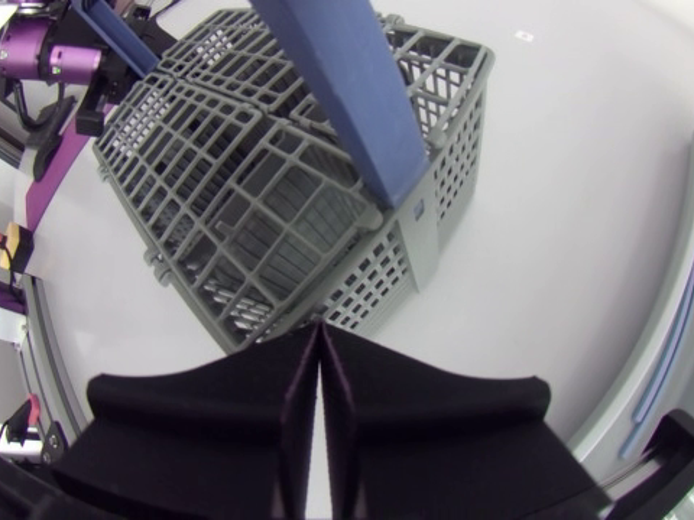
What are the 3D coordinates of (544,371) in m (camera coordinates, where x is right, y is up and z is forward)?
(0.119, -0.068, 0.164)

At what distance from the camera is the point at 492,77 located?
238 millimetres

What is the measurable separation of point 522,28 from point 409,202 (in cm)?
31.1

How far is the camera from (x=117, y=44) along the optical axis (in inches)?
5.70

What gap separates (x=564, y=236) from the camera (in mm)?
184

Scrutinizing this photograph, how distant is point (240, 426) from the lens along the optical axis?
37 millimetres

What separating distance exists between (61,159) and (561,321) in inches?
32.66

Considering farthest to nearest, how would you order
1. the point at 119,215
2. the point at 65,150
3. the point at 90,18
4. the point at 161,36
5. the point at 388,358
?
the point at 65,150, the point at 119,215, the point at 161,36, the point at 90,18, the point at 388,358

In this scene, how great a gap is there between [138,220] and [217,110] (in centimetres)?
6.5

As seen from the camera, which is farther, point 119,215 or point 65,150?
point 65,150

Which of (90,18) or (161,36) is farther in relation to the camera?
(161,36)

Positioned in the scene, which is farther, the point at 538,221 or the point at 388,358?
the point at 538,221

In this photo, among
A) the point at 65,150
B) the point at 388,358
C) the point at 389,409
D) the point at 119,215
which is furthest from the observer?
the point at 65,150

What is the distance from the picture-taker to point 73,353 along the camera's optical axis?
11.23 inches

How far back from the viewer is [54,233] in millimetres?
387

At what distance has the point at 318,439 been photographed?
18.7 centimetres

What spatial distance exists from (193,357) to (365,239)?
199 millimetres

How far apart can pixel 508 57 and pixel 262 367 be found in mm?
325

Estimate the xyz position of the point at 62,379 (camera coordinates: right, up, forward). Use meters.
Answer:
(-0.336, -0.152, 0.265)

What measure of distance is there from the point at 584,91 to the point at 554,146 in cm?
8.4

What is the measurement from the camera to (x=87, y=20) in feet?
0.387

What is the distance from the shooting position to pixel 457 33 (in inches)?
10.48

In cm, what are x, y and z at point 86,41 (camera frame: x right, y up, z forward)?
(-18.5, 15.7, 13.9)
